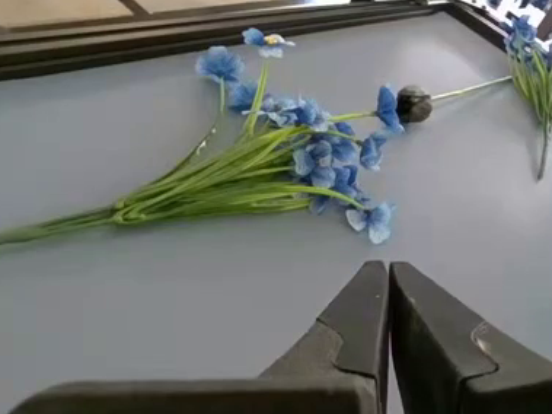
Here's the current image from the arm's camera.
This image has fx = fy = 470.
Q1. The point at (26, 94) is less than 20 centimeters from camera, true? Format: JSON
A1. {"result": false}

Q2. distance from camera to the point at (225, 290), in centimeters? Format: JSON
A2. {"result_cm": 25.2}

Q3. Tell me how far into the scene the point at (351, 76) sits, measured from the camera. Use centimeters. Format: JSON
A3. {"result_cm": 46.2}

Q4. I want to know how far the point at (195, 252) is from the point at (26, 94). Use centimeters. Format: JSON
A4. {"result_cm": 15.4}

